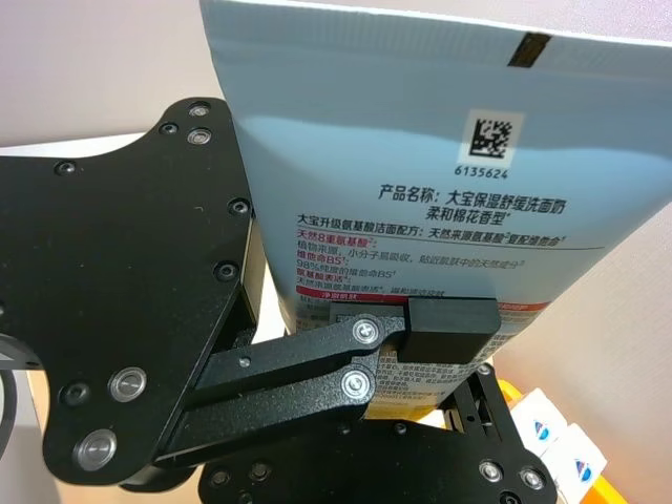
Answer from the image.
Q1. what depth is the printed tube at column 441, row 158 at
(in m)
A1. 0.058 m

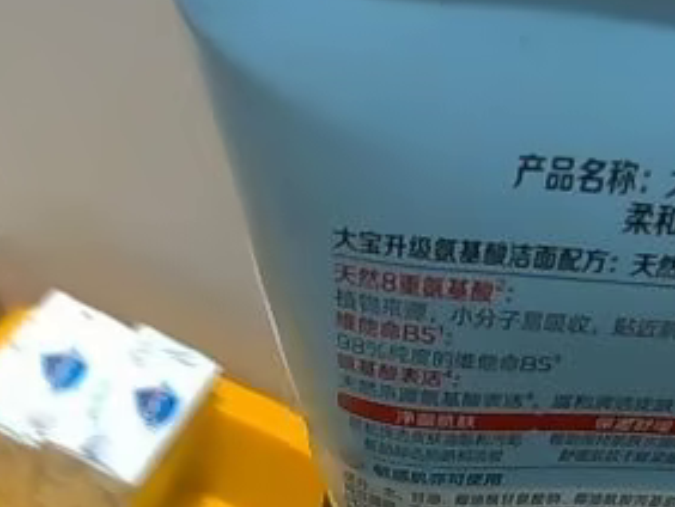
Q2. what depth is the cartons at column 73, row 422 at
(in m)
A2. 0.334 m

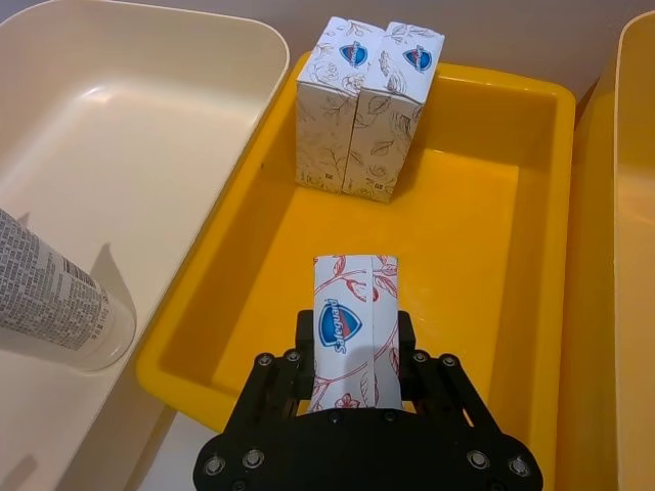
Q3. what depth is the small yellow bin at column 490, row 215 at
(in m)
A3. 0.287 m

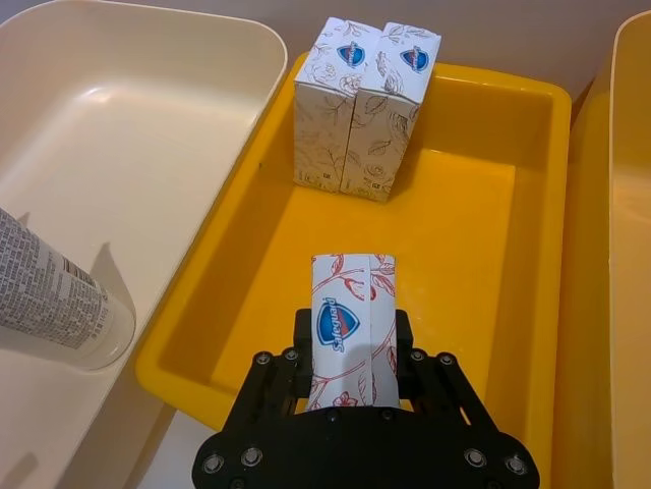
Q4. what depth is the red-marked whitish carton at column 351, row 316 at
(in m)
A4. 0.155 m

